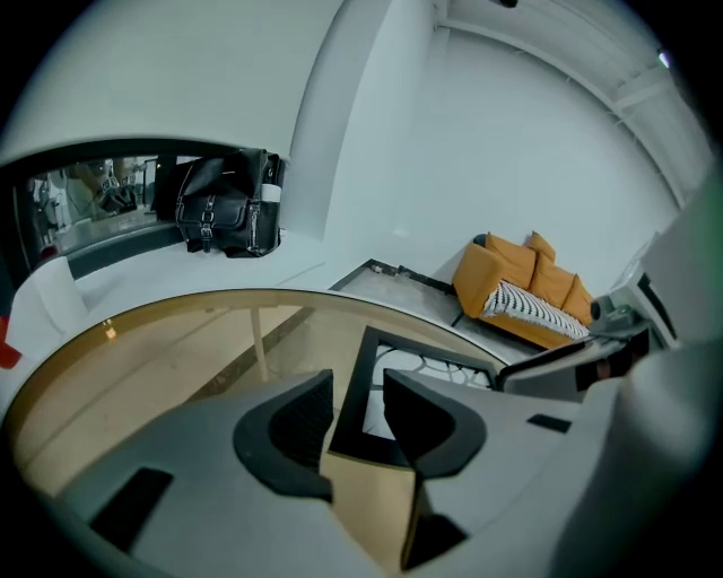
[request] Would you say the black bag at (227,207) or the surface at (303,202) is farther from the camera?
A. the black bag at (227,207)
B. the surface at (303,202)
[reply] B. the surface at (303,202)
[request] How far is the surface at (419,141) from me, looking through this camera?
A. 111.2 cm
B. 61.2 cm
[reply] A. 111.2 cm
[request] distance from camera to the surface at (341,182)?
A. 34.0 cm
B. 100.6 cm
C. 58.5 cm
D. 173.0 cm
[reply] C. 58.5 cm
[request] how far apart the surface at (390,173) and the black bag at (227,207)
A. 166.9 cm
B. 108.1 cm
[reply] B. 108.1 cm
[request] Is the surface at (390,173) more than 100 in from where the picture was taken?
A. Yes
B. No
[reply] B. No
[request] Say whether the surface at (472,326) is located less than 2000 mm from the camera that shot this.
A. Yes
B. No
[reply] A. Yes
